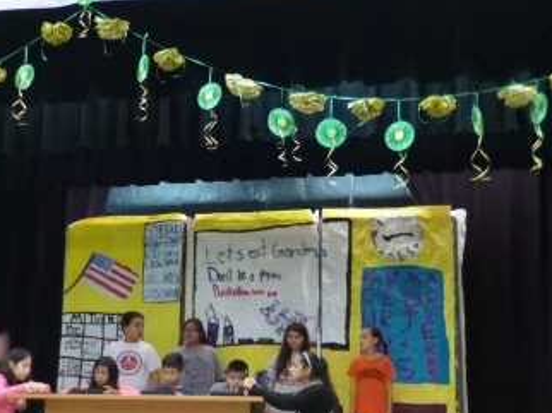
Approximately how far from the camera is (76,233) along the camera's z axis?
28.0 ft

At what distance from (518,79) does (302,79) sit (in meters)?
1.27

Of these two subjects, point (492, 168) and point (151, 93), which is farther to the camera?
point (492, 168)

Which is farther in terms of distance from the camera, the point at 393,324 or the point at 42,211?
the point at 42,211

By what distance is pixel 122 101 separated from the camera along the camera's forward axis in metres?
6.15

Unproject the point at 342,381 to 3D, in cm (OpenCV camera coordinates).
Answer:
(57, 151, 766)

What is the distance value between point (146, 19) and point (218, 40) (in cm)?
47

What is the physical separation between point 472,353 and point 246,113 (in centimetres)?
341

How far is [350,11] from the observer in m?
5.42

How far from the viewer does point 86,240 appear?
8.52 metres

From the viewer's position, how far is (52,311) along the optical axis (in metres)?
8.95

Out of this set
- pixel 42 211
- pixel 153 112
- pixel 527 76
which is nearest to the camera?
pixel 527 76

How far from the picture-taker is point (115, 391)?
19.0 ft

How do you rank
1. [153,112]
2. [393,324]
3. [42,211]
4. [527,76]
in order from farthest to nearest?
[42,211], [393,324], [153,112], [527,76]

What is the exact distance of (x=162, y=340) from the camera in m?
8.12

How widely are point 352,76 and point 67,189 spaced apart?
4.52 meters

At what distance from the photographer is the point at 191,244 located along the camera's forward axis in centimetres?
829

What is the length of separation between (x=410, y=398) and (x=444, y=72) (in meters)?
3.21

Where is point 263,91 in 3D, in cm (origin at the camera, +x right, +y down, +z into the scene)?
(-9, -75, 586)

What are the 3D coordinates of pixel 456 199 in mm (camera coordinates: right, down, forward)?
(1644, -59, 8202)

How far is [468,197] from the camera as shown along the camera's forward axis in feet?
26.8

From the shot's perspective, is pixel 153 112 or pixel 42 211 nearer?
pixel 153 112

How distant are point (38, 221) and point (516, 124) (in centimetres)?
532
